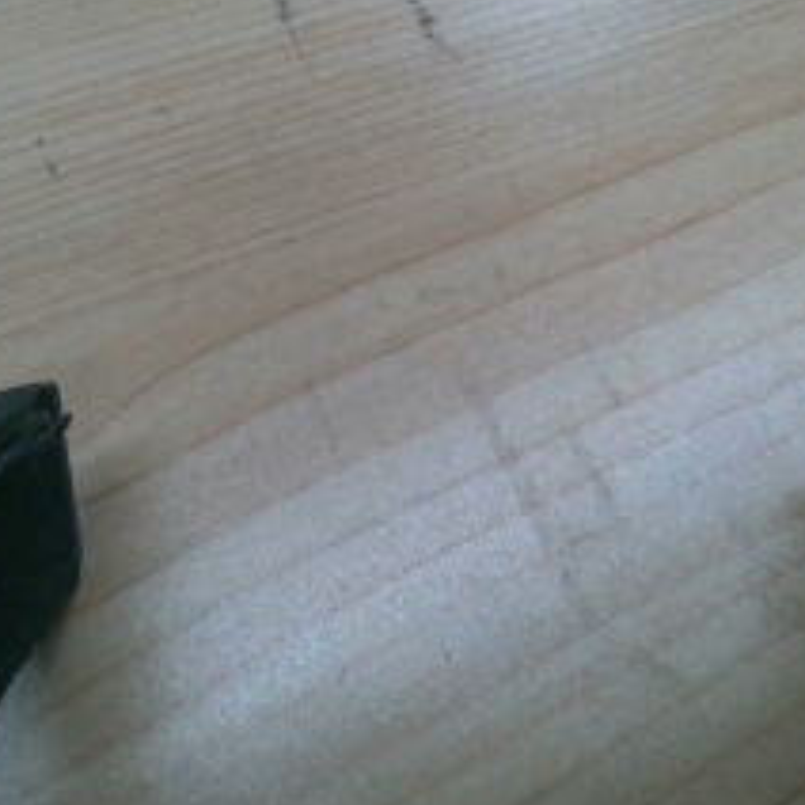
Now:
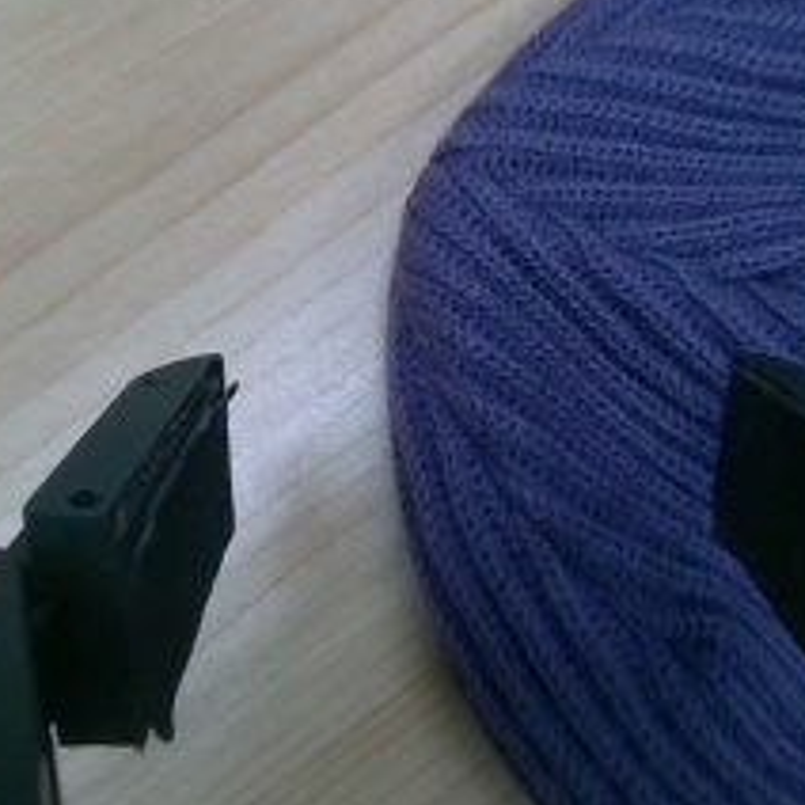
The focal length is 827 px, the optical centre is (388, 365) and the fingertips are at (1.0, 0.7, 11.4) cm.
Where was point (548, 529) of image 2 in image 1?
out of view
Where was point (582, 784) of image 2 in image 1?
out of view
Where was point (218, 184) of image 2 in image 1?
out of view
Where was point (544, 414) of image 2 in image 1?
out of view
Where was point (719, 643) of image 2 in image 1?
out of view
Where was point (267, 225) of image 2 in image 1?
out of view
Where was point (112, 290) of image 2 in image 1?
[764, 216]
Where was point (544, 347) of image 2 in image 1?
out of view
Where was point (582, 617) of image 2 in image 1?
out of view
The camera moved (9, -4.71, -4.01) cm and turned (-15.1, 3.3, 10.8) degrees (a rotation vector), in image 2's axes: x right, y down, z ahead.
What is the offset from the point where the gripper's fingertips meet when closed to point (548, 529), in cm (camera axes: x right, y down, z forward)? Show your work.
Same point in image 1: out of view, so can't triangulate
Depth ≈ 13.4 cm
Right of the camera = (x - centre x) * depth / focal length = (548 - 388) * 13.4 / 827 = 2.6 cm
Down from the camera = (y - centre y) * depth / focal length = (529 - 365) * 13.4 / 827 = 2.7 cm
From the fingertips = (right, down, depth) - fingertips = (2.6, 2.7, 13.4) - (1.0, 0.7, 11.4) = (1.6, 2.0, 2.0) cm
Between the fingers? no
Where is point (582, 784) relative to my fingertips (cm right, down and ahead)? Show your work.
Same point in image 1: out of view, so can't triangulate
Depth ≈ 12.8 cm
Right of the camera = (x - centre x) * depth / focal length = (582 - 388) * 12.8 / 827 = 3.0 cm
Down from the camera = (y - centre y) * depth / focal length = (784 - 365) * 12.8 / 827 = 6.5 cm
From the fingertips = (right, down, depth) - fingertips = (3.0, 6.5, 12.8) - (1.0, 0.7, 11.4) = (2.0, 5.8, 1.4) cm
Between the fingers? no
